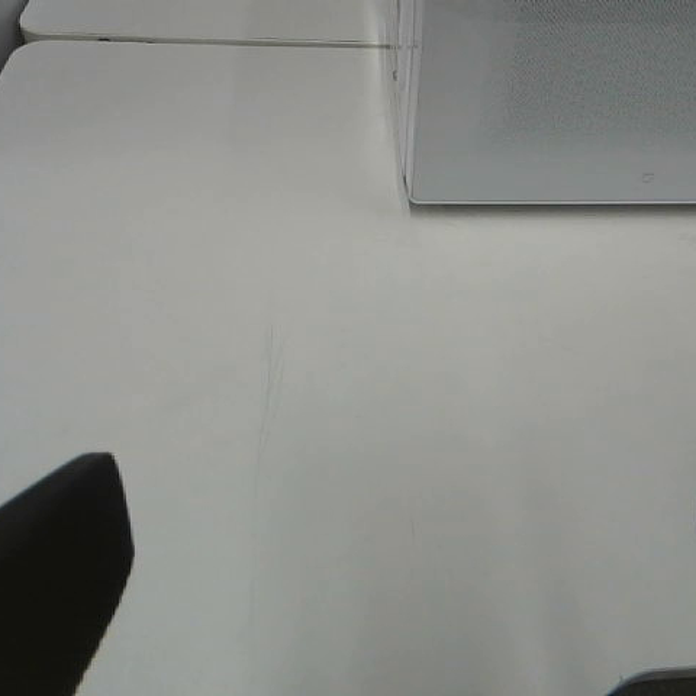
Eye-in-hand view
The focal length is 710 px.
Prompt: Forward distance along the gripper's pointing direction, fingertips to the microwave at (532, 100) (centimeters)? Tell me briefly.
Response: Around 38.5 cm forward.

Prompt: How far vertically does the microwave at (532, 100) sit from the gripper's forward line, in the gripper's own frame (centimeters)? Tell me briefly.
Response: Around 3.8 cm up, I think.

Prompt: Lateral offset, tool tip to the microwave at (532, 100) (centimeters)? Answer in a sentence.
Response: It comes to 8.0 cm right.

